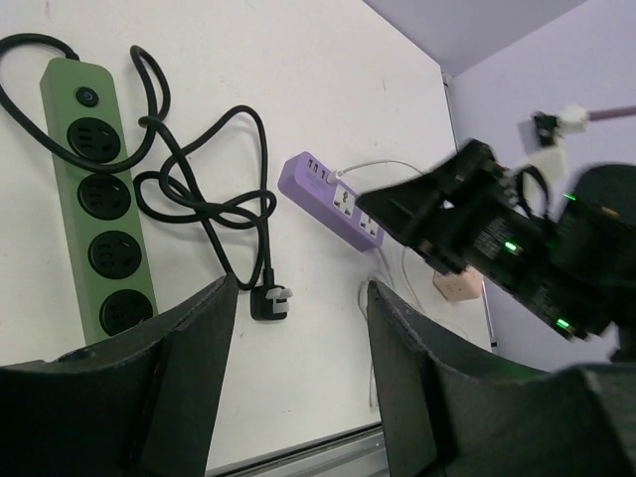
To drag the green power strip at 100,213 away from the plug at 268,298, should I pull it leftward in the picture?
yes
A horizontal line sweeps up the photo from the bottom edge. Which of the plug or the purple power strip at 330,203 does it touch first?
the plug
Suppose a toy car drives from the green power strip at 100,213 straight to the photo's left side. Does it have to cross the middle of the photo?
no
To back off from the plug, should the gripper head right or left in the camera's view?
right
